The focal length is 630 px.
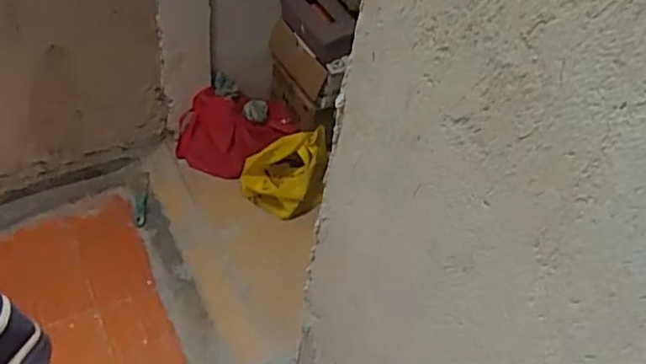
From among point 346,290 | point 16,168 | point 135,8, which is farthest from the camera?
point 16,168

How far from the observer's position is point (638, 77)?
413mm

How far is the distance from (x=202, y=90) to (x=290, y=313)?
2.241 ft

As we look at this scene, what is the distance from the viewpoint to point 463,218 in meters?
0.633

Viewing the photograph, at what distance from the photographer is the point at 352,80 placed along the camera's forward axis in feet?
2.474

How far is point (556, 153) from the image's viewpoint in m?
0.500

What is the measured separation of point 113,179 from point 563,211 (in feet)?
4.878

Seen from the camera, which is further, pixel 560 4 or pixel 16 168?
pixel 16 168

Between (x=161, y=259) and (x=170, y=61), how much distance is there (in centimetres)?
54.4

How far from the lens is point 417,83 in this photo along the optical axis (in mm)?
640

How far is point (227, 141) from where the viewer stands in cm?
179.7

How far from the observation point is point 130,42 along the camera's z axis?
159.6cm

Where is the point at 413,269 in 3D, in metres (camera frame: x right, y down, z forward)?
(0.109, 0.105, 0.762)

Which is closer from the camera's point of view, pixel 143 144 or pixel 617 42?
pixel 617 42

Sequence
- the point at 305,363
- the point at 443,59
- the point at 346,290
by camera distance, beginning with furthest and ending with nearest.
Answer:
the point at 305,363 → the point at 346,290 → the point at 443,59

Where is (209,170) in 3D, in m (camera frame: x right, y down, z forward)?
(-0.326, -0.033, 1.821)

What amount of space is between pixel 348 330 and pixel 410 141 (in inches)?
17.73

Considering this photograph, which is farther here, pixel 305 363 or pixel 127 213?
pixel 127 213

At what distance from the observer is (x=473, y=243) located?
63.1cm

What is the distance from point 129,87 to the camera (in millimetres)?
1674

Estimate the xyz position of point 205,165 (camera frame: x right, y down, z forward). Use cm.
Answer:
(-33.7, -4.7, 181.7)

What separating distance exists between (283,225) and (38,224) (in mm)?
654

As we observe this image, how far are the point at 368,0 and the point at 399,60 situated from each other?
0.075 meters
